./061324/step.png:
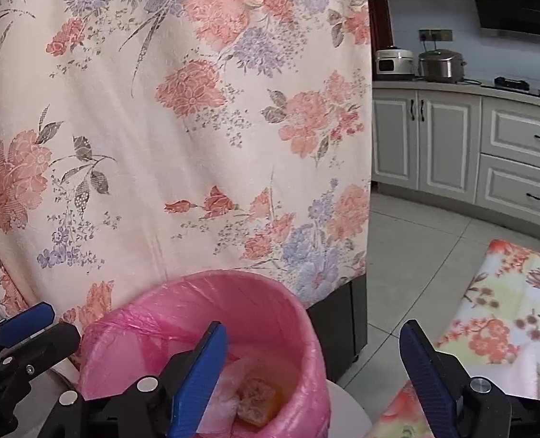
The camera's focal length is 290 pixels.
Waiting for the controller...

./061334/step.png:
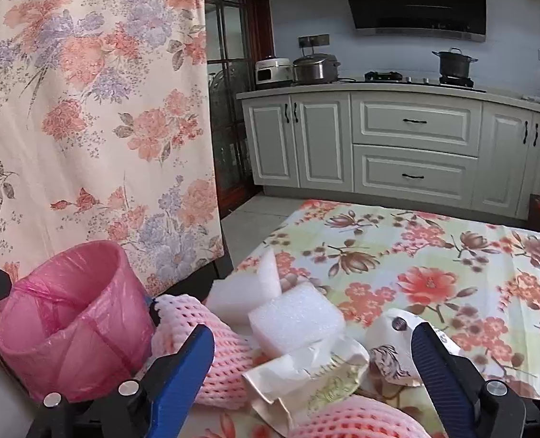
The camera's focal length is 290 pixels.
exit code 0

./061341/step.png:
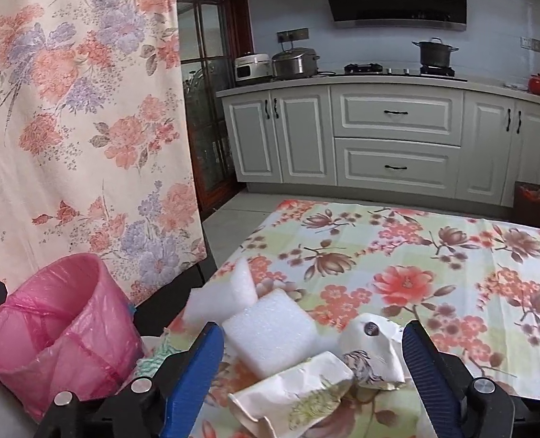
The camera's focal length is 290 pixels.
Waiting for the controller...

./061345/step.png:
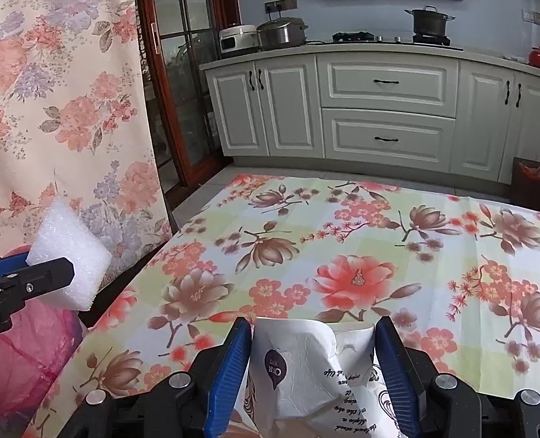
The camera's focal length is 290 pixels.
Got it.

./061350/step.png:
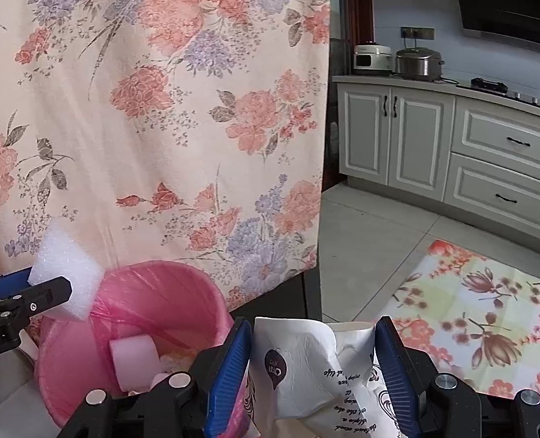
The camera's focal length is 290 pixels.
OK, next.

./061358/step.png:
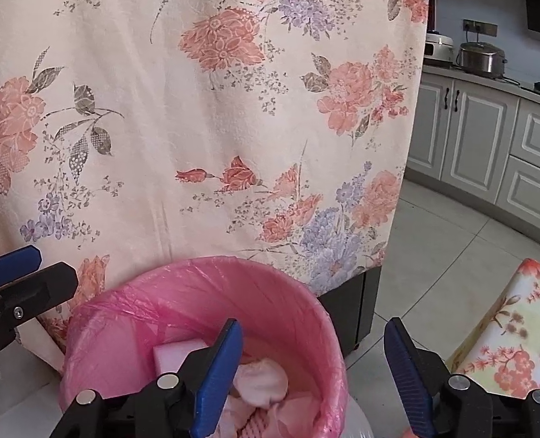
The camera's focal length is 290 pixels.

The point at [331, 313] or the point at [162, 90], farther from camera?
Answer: the point at [331, 313]
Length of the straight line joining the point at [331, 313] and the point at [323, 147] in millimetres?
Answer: approx. 415 mm
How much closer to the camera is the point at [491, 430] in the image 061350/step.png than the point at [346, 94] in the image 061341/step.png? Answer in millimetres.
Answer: 1470 mm
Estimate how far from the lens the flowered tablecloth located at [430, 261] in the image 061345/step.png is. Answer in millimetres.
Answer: approx. 265 mm
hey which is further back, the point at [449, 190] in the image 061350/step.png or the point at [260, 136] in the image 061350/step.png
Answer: the point at [449, 190] in the image 061350/step.png
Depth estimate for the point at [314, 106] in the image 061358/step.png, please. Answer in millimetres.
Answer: approx. 364 mm
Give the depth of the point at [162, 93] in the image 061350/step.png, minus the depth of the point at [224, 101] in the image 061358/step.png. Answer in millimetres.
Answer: 60 mm
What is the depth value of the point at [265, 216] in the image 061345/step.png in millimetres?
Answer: approx. 391 mm
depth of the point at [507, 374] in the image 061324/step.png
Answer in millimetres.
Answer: approx. 157 mm
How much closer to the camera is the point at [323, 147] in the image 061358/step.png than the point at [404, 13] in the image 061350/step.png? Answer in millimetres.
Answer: 1205 mm
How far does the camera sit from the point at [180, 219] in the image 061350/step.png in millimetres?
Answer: approx. 435 mm
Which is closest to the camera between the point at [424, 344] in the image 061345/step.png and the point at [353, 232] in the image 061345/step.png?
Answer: the point at [424, 344] in the image 061345/step.png
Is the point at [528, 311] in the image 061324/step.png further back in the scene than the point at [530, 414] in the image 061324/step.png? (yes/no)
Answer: yes
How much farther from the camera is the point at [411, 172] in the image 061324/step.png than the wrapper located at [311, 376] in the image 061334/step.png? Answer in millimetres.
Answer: 1478 mm
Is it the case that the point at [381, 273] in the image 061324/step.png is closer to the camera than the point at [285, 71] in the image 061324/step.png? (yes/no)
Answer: no
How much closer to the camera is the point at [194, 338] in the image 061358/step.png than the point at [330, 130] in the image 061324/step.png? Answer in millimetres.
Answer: 173 mm
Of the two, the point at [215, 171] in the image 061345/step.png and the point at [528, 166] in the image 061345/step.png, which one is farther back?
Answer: the point at [215, 171] in the image 061345/step.png
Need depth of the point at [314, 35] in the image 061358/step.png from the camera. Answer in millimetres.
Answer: approx. 318 mm
